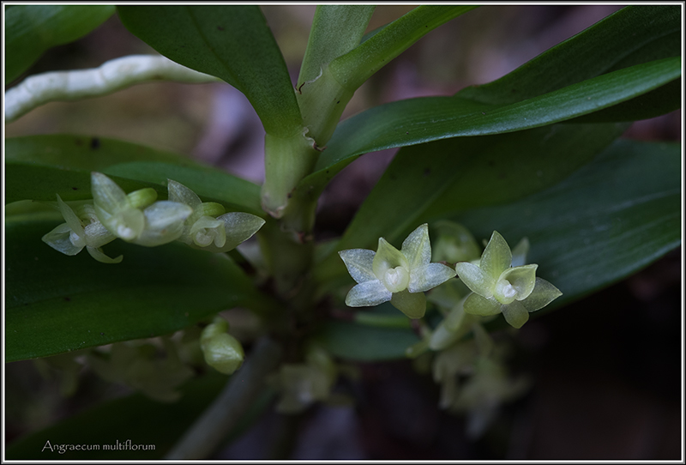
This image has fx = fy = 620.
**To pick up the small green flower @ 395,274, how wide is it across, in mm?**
13 mm

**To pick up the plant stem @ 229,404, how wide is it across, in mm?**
6 mm

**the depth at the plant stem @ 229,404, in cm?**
11.6 cm

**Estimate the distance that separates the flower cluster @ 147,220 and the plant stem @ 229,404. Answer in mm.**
52 mm

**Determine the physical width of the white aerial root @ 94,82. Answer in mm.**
5 mm

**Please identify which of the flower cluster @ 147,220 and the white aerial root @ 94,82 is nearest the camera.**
the flower cluster

